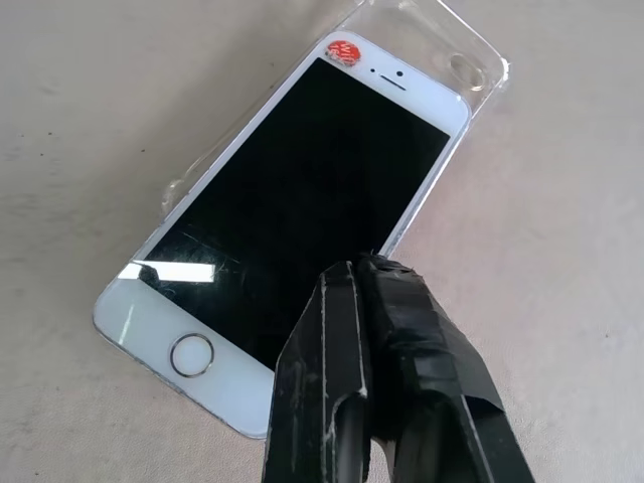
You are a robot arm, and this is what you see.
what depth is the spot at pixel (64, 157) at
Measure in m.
Around 0.121 meters.
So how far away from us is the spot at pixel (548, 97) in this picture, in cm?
Depth: 15.2 centimeters.
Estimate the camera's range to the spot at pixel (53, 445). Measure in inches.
Around 3.9 inches.
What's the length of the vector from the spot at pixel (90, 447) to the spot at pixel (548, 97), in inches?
They're about 7.5 inches apart.
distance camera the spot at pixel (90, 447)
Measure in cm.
About 10.0 centimeters from the camera.
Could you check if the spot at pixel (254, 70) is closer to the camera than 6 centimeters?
no
